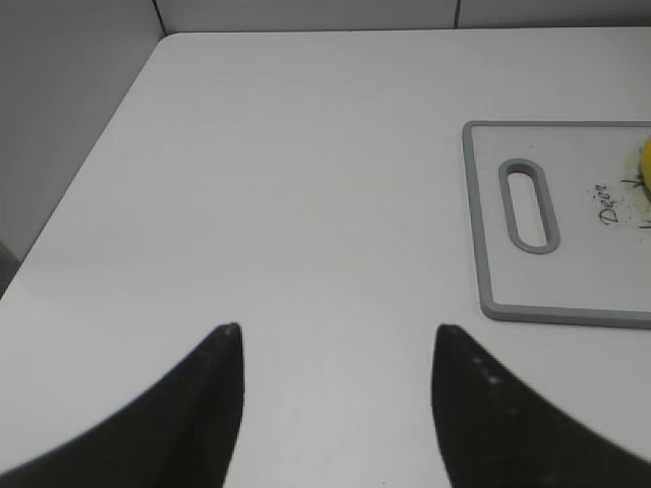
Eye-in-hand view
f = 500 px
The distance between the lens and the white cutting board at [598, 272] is 392 millimeters.
